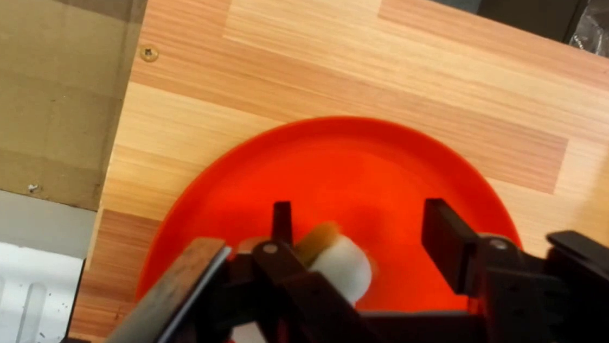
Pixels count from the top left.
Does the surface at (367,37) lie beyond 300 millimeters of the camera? Nope.
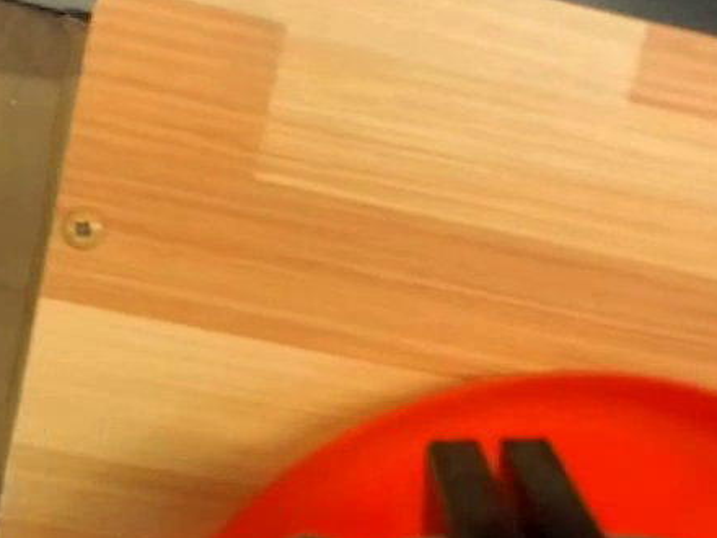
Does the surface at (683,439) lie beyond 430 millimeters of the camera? Nope.
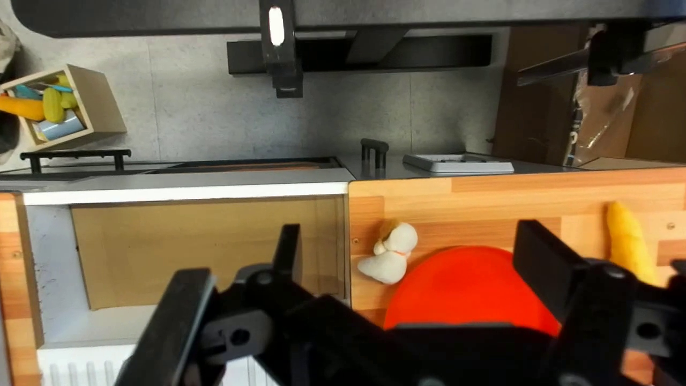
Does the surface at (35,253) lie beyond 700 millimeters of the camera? Nope.
